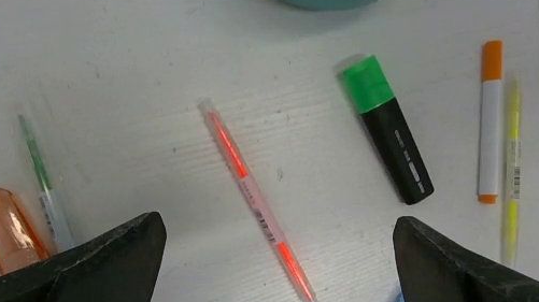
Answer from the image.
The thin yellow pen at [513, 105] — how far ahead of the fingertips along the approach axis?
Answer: ~0.167 meters
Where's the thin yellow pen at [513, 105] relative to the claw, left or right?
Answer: right
